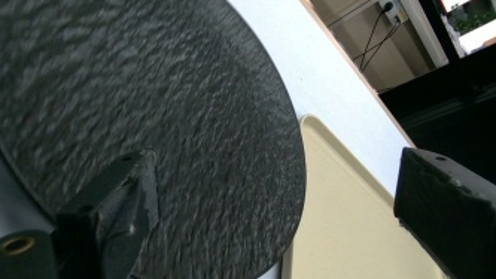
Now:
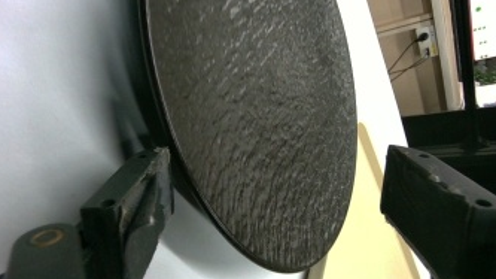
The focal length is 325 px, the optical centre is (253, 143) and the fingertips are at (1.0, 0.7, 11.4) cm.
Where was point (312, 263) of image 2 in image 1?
[262, 271]
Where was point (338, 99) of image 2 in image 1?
[270, 103]
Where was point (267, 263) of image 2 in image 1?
out of view
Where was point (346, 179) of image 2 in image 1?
[296, 178]
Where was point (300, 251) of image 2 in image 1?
[243, 264]
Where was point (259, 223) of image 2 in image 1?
[184, 251]
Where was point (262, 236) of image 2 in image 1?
[187, 263]
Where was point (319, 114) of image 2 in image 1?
[251, 124]
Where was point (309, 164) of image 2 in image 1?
[248, 176]
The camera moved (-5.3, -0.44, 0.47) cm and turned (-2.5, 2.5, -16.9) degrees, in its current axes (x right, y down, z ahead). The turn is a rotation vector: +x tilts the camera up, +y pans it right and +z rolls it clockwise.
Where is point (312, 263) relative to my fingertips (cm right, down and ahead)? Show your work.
In image 1: (262, 271)
Lens distortion: small
Without the rotation = (262, 271) rotated by (2.5, -2.5, 16.9) degrees = (213, 250)
Shift in x = 213 - 312 = -99 px
Pixels from centre = 213 - 253 = -40 px
Depth = (focal length * move right - pixels from centre * move ahead) / shift = (325 * (-5.3) - (-40) * 0.47) / (-99) = (-1722.5 - (-18.8)) / (-99) = -1703.7 / (-99) = 17.2 cm
Right of the camera = (x - centre x) * depth / focal length = (312 - 253) * 17.2 / 325 = 3.1 cm
Down from the camera = (y - centre y) * depth / focal length = (263 - 143) * 17.2 / 325 = 6.4 cm
From the fingertips = (right, down, depth) - fingertips = (3.1, 6.4, 17.2) - (1.0, 0.7, 11.4) = (2.1, 5.7, 5.8) cm
Between the fingers? no
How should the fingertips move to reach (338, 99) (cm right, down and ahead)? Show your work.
In image 1: (270, 103)
Lens distortion: small
Without the rotation = (270, 103) rotated by (2.5, -2.5, 16.9) degrees = (269, 93)
Shift in x = 269 - 338 = -69 px
Pixels from centre = 269 - 253 = 16 px
Depth = (focal length * move right - pixels from centre * move ahead) / shift = (325 * (-5.3) - 16 * 0.47) / (-69) = (-1722.5 - 7.52) / (-69) = -1730.02 / (-69) = 25.1 cm
Right of the camera = (x - centre x) * depth / focal length = (338 - 253) * 25.1 / 325 = 6.6 cm
Down from the camera = (y - centre y) * depth / focal length = (99 - 143) * 25.1 / 325 = -3.4 cm
From the fingertips = (right, down, depth) - fingertips = (6.6, -3.4, 25.1) - (1.0, 0.7, 11.4) = (5.6, -4.1, 13.7) cm
Between the fingers? no
